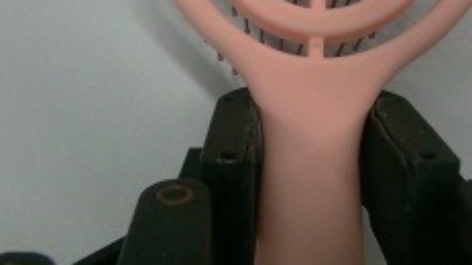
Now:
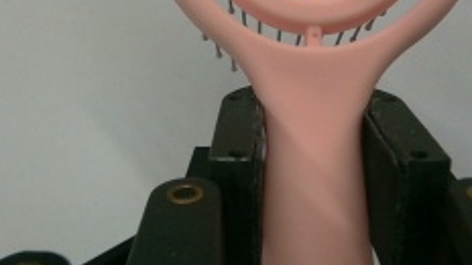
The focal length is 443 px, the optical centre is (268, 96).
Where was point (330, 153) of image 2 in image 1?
moved
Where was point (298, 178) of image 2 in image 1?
moved
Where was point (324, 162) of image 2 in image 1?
moved
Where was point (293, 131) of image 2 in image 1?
moved
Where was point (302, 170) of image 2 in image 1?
moved
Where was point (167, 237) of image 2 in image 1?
on the gripper
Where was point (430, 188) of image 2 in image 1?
on the gripper
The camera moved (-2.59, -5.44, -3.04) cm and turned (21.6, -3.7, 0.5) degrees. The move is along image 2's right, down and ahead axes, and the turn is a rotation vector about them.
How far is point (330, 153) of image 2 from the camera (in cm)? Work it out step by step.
In image 1: it moved, so can't triangulate
Depth ≈ 8.6 cm
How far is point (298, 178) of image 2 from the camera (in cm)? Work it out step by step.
In image 1: it moved, so can't triangulate
Depth ≈ 8.4 cm
